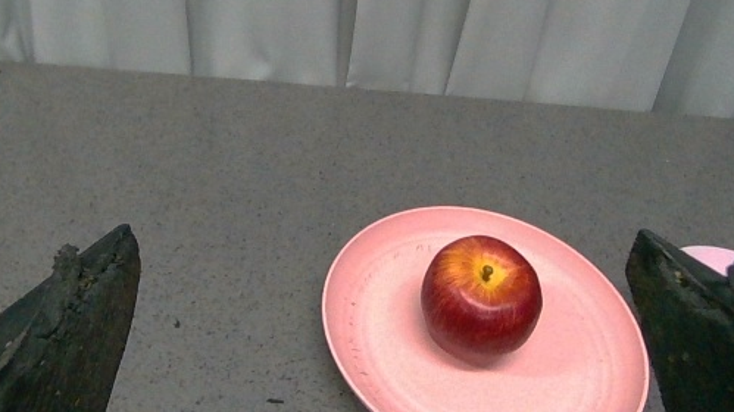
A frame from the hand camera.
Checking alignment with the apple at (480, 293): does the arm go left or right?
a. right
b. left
a. right
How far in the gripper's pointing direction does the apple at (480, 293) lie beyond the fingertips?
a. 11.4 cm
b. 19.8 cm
b. 19.8 cm
